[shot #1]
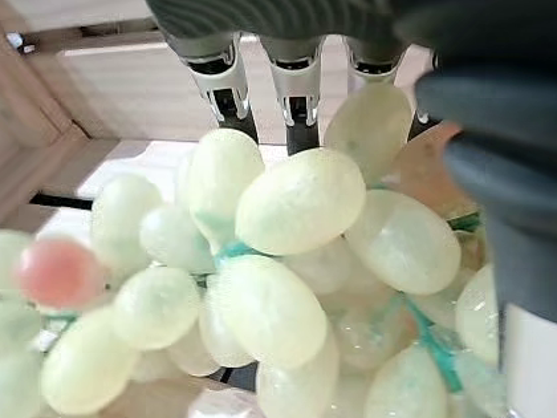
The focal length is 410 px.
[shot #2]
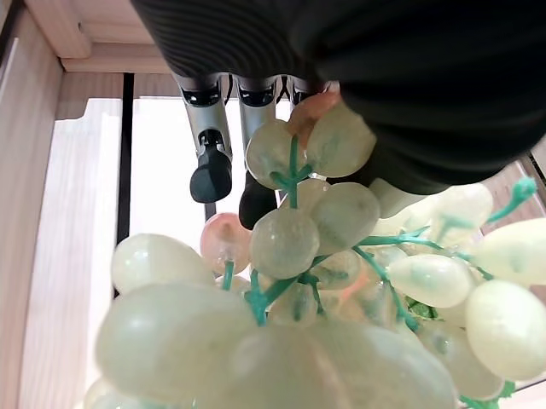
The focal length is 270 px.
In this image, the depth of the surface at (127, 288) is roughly 76 mm.
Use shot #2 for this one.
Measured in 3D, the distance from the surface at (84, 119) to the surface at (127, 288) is 249 mm.
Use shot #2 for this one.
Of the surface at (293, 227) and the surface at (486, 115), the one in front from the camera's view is the surface at (486, 115).
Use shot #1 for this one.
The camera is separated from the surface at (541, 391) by 65 mm.
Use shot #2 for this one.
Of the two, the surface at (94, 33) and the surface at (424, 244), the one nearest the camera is the surface at (424, 244).
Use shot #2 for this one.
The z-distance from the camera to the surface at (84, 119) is 250 mm.
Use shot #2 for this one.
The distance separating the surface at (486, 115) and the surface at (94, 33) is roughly 341 mm.
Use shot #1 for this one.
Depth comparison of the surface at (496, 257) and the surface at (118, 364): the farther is the surface at (118, 364).
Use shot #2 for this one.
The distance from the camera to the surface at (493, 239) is 98 mm.
